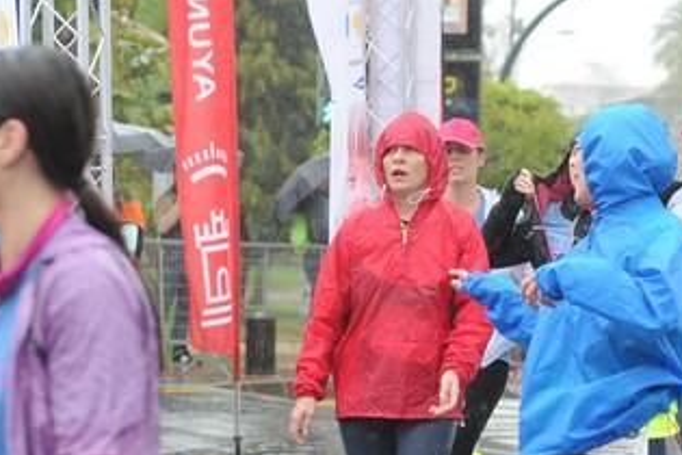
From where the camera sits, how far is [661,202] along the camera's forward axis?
19.9ft

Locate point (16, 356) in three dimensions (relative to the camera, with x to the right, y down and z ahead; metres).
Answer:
(-0.47, 0.19, 3.27)

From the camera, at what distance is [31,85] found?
336 cm

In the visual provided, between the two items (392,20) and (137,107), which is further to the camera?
(137,107)

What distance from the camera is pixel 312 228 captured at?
2496 cm

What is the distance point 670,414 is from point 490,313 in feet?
1.85

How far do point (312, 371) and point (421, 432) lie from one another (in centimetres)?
42

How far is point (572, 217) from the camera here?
28.6 ft

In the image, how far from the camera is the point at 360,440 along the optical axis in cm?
767

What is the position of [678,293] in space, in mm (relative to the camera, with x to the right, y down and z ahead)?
(866, 169, 5791)

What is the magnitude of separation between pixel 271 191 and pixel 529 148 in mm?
11321

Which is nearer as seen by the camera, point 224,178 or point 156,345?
point 156,345

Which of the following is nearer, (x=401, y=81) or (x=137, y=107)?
(x=401, y=81)

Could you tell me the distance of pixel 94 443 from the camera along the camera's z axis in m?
3.17

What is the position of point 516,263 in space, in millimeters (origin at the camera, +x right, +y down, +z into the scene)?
(669, 136, 8629)

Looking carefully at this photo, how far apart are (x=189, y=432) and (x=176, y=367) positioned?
18.5ft

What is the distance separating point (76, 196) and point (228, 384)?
55.6ft

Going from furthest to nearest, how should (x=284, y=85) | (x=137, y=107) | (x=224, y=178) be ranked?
(x=284, y=85)
(x=137, y=107)
(x=224, y=178)

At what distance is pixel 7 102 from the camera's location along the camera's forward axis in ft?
11.0

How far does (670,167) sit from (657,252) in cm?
32

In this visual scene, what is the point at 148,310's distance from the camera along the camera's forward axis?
11.0ft

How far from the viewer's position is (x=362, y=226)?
25.3ft

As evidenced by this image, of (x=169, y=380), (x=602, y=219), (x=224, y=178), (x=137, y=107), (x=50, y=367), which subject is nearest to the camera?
(x=50, y=367)
